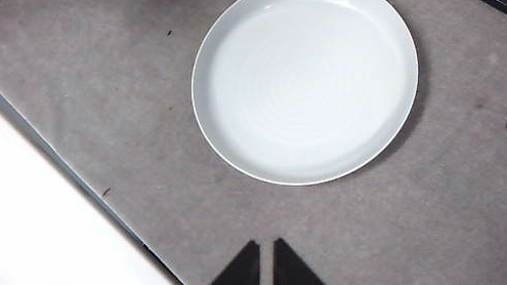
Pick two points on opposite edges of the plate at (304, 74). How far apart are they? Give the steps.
True size ≈ 18.7 cm
Edge pixels: (192, 80), (417, 80)
Size in pixels = 417 − 192 = 225 px
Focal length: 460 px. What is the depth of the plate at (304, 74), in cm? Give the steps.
Distance from the camera = focal length × true size / size in pixels = 460 × 18.7 / 225 = 38.2 cm
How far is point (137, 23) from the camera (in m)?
0.452
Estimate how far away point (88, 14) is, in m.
0.468
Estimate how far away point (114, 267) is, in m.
0.385
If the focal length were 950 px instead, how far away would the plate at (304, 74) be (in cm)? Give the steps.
Distance from the camera = focal length × true size / size in pixels = 950 × 18.7 / 225 = 79.0 cm
